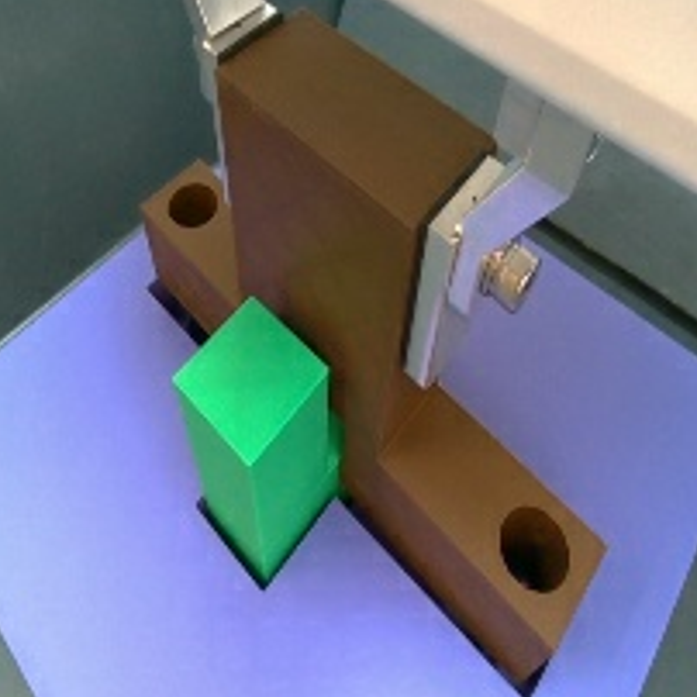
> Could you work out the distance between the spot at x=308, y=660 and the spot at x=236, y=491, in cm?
4.7cm
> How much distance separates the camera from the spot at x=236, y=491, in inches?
5.6in
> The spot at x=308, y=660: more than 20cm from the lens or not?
no
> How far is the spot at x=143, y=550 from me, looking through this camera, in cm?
17.0cm
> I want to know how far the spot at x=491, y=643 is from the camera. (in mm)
164mm
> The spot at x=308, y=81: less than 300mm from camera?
yes
